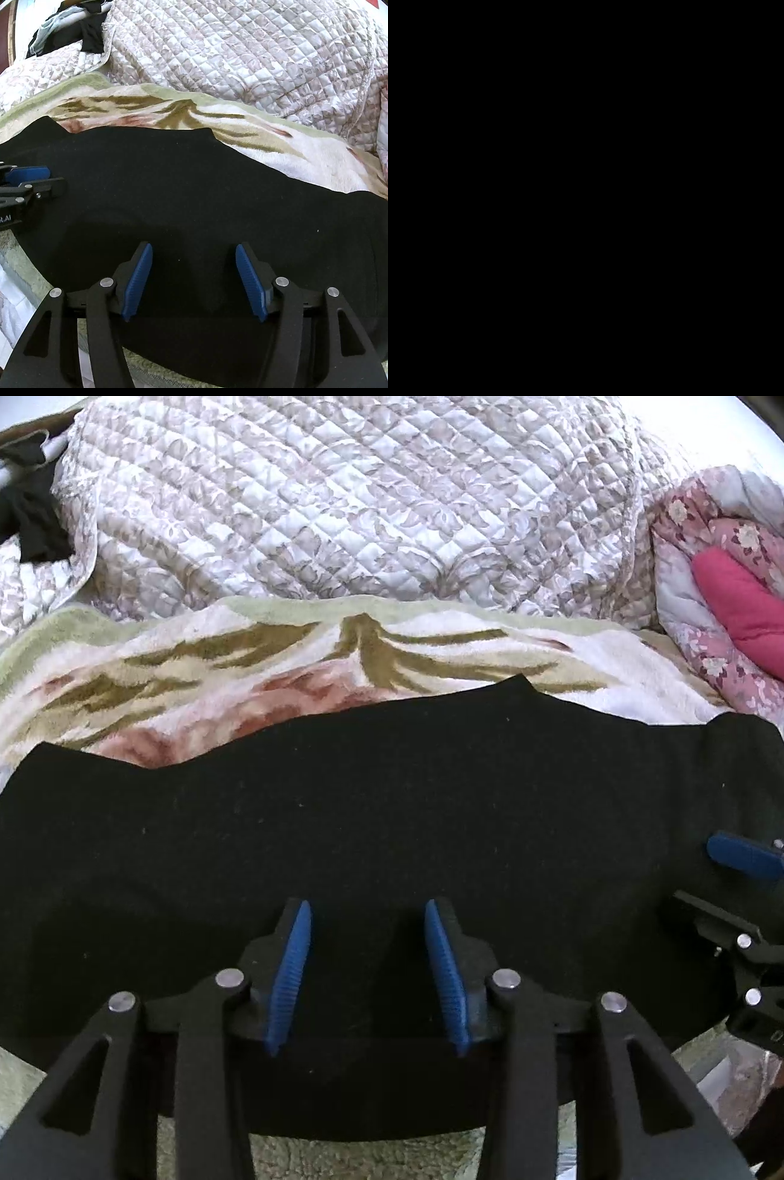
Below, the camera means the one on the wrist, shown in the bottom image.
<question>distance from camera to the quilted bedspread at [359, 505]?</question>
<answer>Close to 35.9 centimetres.</answer>
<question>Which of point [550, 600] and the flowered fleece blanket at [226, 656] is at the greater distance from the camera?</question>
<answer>point [550, 600]</answer>
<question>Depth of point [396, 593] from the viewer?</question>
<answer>The camera is 42.1 centimetres from point [396, 593].</answer>
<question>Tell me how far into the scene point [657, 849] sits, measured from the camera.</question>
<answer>Approximately 15.5 centimetres.</answer>
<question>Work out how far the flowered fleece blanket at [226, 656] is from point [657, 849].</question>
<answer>Just about 34.0 centimetres.</answer>
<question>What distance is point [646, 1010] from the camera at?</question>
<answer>10.2 centimetres, roughly.</answer>
